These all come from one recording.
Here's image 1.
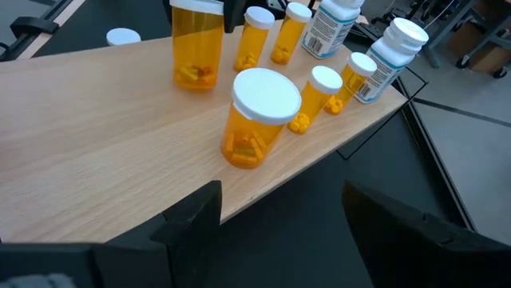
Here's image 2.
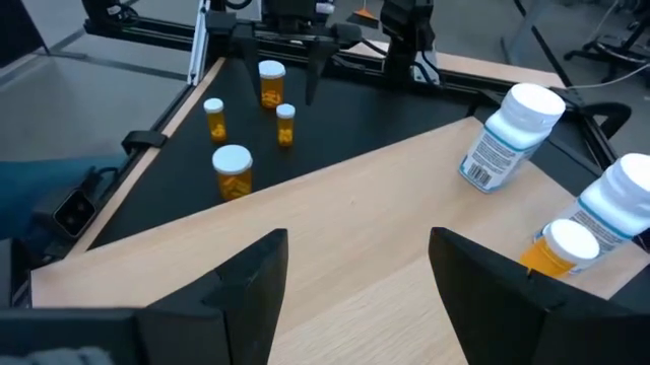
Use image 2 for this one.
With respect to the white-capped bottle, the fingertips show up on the left side of the frame.
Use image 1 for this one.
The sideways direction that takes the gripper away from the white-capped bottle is left.
